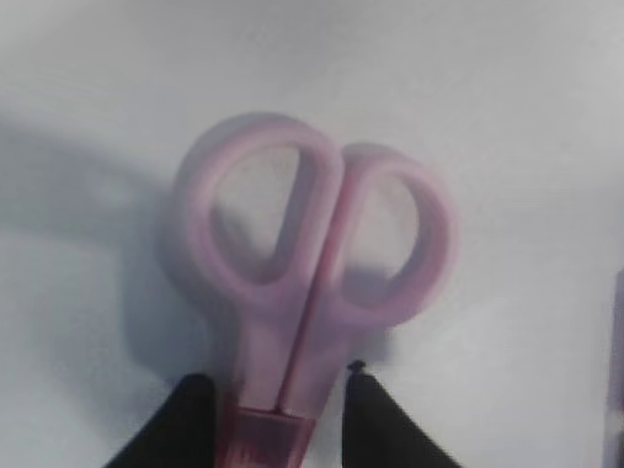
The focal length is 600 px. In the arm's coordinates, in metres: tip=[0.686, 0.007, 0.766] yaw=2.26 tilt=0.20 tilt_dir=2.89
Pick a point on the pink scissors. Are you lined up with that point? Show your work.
Pink scissors: at (302, 292)
Spot straight below the gripper: (278, 420)
Error right in the image ≈ 0.005 m
Error up in the image ≈ 0.026 m
Image right, in the arm's axes = (cos(yaw), sin(yaw)) = (cos(2.26), sin(2.26)) = (-0.636, 0.772)
Image up, in the arm's axes = (-sin(yaw), cos(yaw)) = (-0.772, -0.636)
Move = error right × image right + error up × image up = 0.005 × (-0.636, 0.772) + 0.026 × (-0.772, -0.636) = (-0.023, -0.013) m
Goal = tip + move = (0.686, 0.007) + (-0.023, -0.013) = (0.663, -0.006) m
Distance to move = √((-0.023)² + (-0.013)²) = 0.026 m
Lined up (within 0.02 m)? 0.026 ≥ 0.02, so no
